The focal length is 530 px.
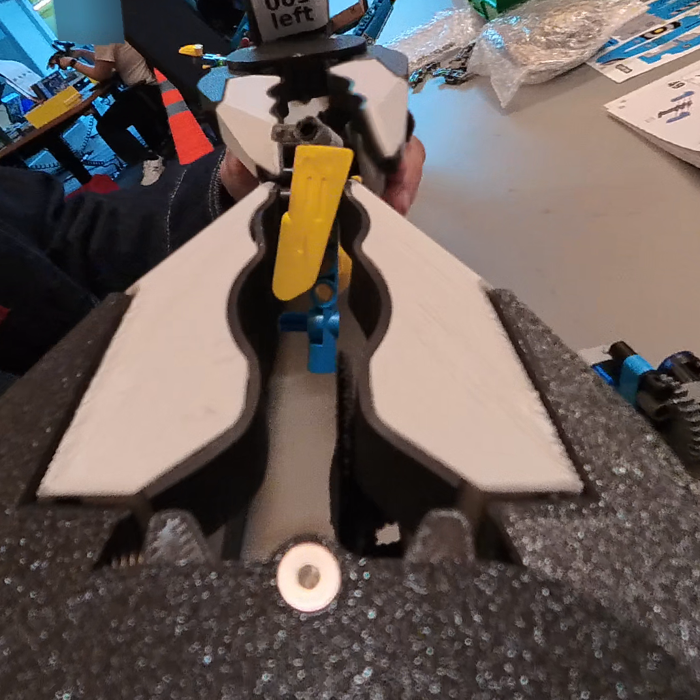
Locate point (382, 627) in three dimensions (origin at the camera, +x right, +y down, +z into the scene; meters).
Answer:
(0.003, 0.024, 0.055)

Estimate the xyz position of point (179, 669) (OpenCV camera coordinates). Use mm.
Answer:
(-15, 26, 51)

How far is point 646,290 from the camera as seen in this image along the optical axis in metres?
0.257

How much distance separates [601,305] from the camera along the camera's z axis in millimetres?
263

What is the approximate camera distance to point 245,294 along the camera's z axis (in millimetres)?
96

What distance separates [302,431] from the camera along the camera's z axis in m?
0.297

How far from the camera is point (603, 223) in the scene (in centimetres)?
29.7

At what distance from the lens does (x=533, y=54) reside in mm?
404

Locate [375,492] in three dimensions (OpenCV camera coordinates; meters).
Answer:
(0.003, 0.019, 0.082)

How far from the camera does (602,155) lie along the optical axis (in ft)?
1.102

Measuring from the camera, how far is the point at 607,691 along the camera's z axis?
53 millimetres

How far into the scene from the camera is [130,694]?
0.164 ft
